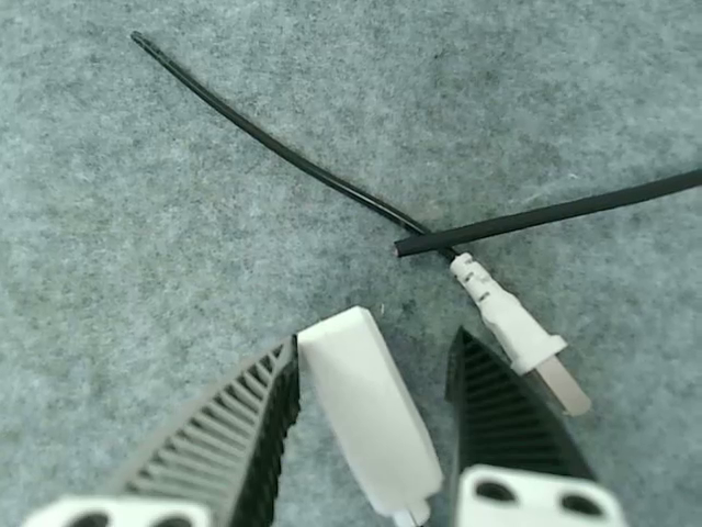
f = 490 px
Is the separation between pixel x=158, y=475 and the camera under 100 millimeters?
Answer: Yep
In terms of distance from the camera, does pixel x=352, y=203 exceed pixel x=166, y=466?
Answer: Yep
What distance separates pixel x=439, y=256 from pixel x=352, y=203? Reply in plain English.
Answer: Roughly 33 millimeters.
Looking at this photo, what's the depth of pixel x=126, y=86? Reply in plain English.
Answer: It's about 166 millimeters away.
Give the depth of pixel x=439, y=256 relative to the camera. Reply in plain English.
Answer: Depth: 157 millimeters.
Depth of pixel x=78, y=118 from the viewer? Reply in plain English.
Answer: Close to 164 millimeters.
